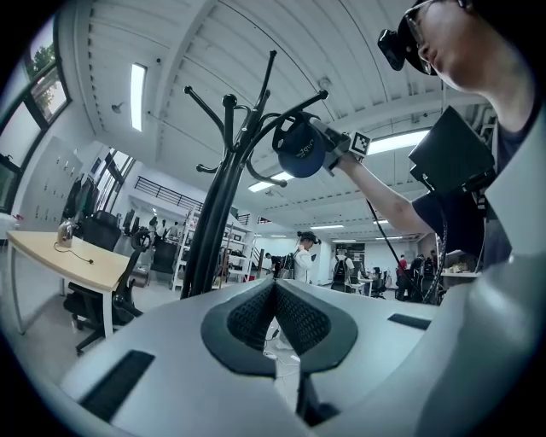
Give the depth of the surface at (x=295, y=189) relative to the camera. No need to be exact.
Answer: approximately 3.2 metres
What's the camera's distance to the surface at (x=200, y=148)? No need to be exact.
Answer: approximately 2.2 metres
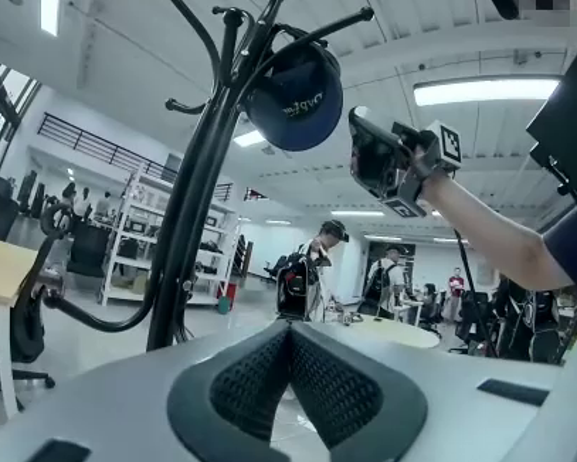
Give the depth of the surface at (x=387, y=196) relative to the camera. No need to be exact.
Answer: approximately 0.3 metres
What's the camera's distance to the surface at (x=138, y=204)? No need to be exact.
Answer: approximately 2.5 metres
